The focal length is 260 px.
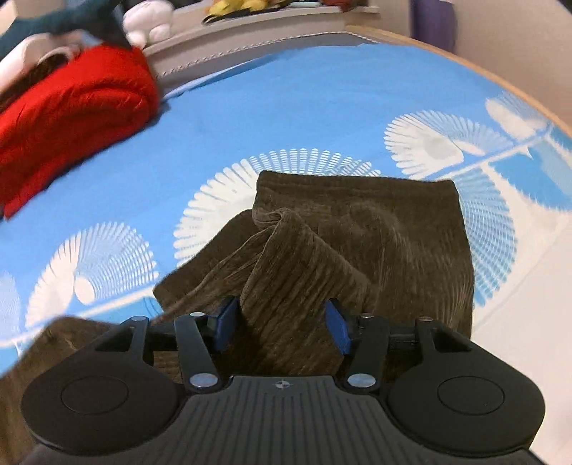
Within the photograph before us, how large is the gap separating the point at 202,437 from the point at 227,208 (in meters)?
0.309

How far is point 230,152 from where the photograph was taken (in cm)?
41.1

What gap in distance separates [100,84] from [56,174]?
28.6cm

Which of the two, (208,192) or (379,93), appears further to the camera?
(379,93)

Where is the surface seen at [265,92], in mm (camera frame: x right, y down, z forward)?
(-35, -331, 540)

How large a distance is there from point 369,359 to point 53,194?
726 millimetres

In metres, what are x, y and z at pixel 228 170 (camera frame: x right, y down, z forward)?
(-0.077, -0.102, 0.381)

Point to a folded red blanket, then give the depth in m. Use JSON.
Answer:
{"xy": [68, 121], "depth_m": 0.427}

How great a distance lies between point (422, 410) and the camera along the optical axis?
0.043 m

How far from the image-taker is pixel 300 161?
366mm

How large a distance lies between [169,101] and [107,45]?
292 mm

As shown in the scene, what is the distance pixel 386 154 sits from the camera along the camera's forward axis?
13.64 inches

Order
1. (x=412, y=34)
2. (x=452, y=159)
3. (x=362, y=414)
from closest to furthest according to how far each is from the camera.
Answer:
(x=362, y=414) < (x=452, y=159) < (x=412, y=34)

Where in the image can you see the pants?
(357, 243)

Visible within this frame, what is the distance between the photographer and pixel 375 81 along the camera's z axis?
20.26 inches

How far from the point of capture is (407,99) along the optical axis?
44.5cm

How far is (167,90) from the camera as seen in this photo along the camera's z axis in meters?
0.694

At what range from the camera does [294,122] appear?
0.438 meters

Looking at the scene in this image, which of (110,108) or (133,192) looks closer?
(133,192)
